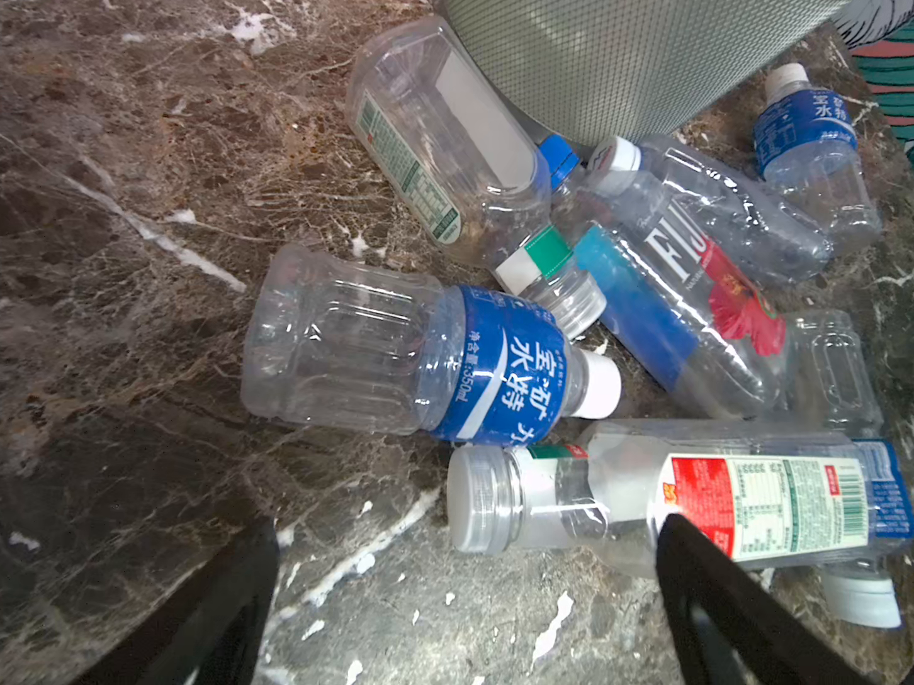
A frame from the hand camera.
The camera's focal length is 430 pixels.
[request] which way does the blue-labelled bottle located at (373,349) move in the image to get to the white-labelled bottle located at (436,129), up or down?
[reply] up
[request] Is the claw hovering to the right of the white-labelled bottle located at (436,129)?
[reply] yes
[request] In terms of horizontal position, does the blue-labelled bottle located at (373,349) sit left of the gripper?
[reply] yes
